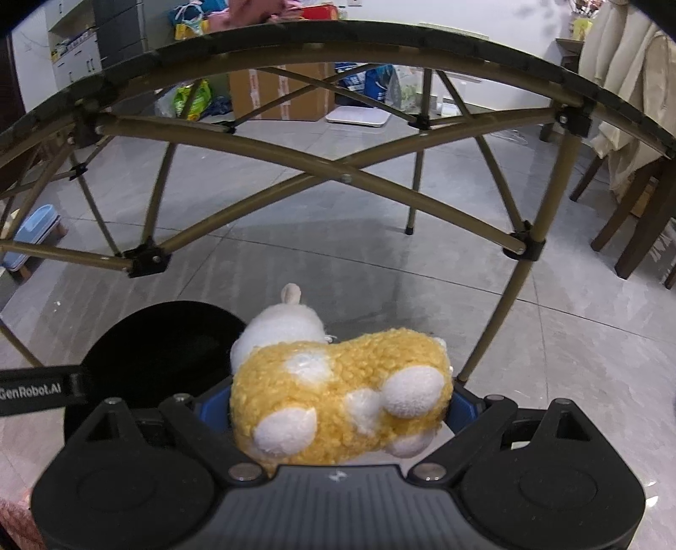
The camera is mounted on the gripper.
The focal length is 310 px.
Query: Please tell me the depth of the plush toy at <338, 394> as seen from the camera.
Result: 10.2 centimeters
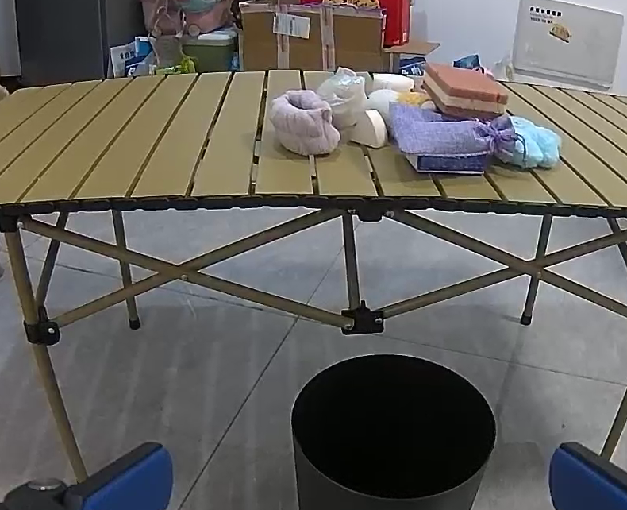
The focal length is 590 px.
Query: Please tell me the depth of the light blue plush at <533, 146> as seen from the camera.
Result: 61.5 centimeters
